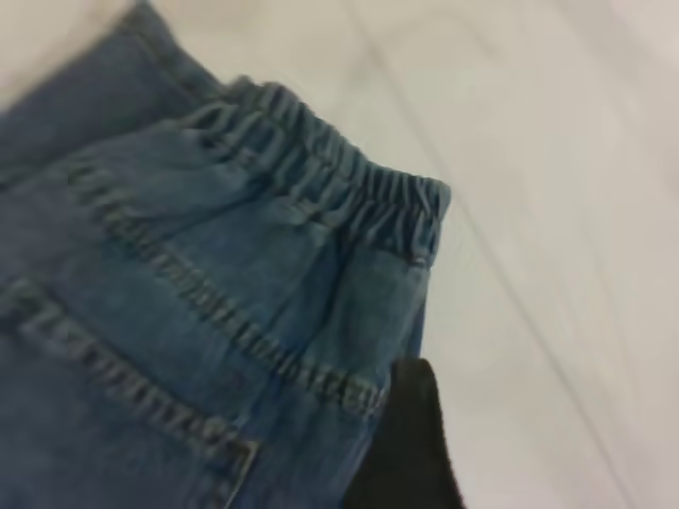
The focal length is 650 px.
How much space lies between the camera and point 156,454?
0.264 m

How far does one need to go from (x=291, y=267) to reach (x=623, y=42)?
1.048ft

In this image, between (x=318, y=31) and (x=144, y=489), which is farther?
(x=318, y=31)

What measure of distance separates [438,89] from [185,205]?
0.583 feet

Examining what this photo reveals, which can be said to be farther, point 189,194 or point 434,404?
point 189,194

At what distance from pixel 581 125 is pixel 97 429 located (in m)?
0.345

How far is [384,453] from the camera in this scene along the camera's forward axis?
9.2 cm

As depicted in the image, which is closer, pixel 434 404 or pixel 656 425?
pixel 434 404

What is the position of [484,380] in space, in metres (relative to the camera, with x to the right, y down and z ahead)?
(0.076, 0.066, 0.362)

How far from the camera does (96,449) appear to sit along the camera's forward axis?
0.840ft

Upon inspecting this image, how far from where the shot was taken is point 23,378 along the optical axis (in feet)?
0.816

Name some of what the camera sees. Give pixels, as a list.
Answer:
- waistband (328, 174)

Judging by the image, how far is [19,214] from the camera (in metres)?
0.259

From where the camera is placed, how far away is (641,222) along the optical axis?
17.26 inches

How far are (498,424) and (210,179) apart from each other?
0.672 feet

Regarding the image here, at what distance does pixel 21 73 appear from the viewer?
29.8 cm

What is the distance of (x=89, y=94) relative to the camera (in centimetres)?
29.1

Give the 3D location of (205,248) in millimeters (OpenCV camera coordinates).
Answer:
(-62, -6, 286)
